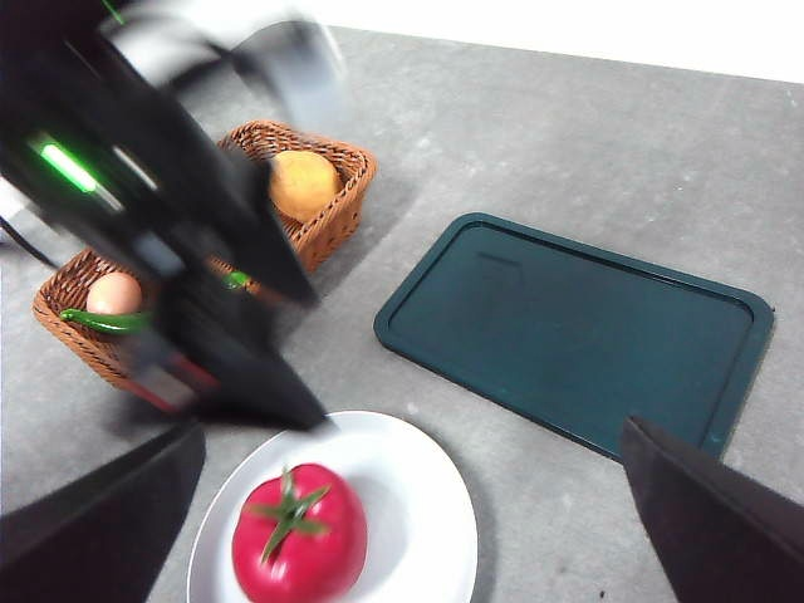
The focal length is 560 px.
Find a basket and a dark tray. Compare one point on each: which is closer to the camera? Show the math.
Basket: pixel (346, 207), depth ≈ 49.0 cm
Dark tray: pixel (578, 333), depth ≈ 42.5 cm
Depths: 42.5 < 49.0
Closer: dark tray
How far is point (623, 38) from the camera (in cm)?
62.5
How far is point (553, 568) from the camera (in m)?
0.334
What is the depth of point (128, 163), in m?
0.204
